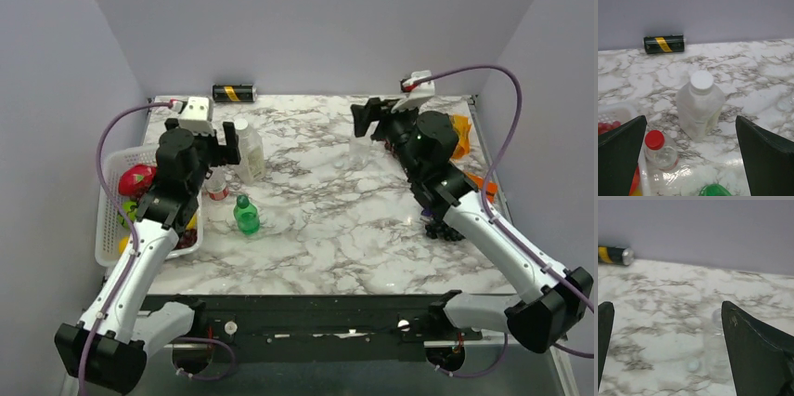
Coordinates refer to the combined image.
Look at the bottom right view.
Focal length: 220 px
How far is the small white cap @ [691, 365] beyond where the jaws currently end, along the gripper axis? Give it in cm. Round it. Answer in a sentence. To be level with the small white cap @ [691, 365], the gripper must still advance 9 centimetres.
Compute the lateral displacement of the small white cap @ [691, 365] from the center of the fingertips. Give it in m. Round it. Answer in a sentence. The left/right gap between the gripper fingers and the small white cap @ [691, 365] measures 0.04 metres to the right.
